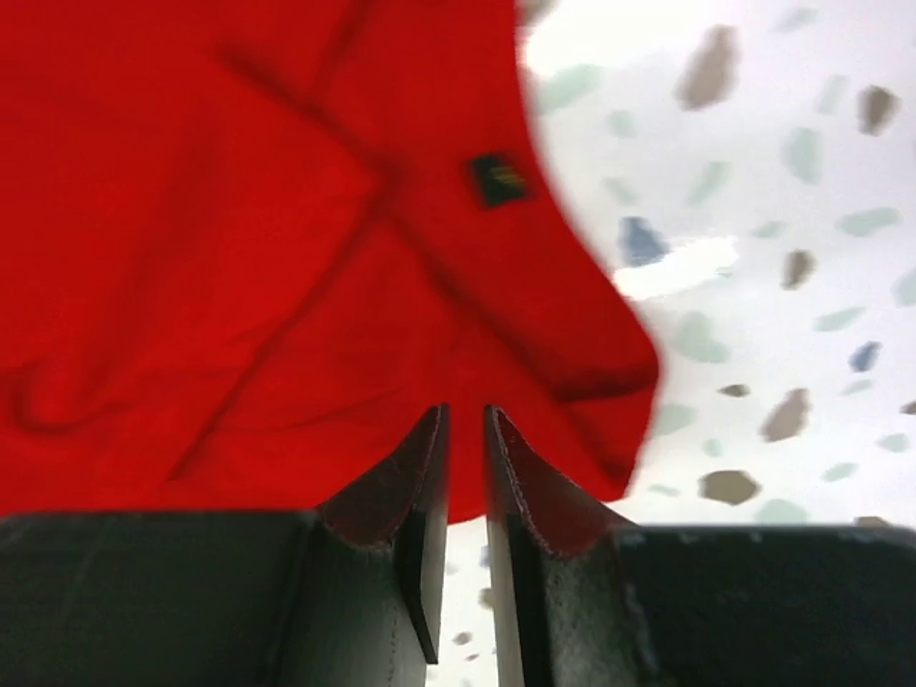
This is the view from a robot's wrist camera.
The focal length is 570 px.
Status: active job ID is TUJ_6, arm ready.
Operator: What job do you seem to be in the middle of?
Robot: Handling or folding a cloth
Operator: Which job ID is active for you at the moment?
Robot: TUJ_6
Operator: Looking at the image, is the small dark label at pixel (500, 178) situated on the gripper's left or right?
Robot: right
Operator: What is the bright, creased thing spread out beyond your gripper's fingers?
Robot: A red cloth
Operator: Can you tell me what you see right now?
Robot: I see a red cloth with creases and a small dark patch lying on a white speckled surface, with the two dark fingers of my gripper in front.
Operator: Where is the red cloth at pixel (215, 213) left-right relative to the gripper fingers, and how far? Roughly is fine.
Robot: 83 millimeters to the left
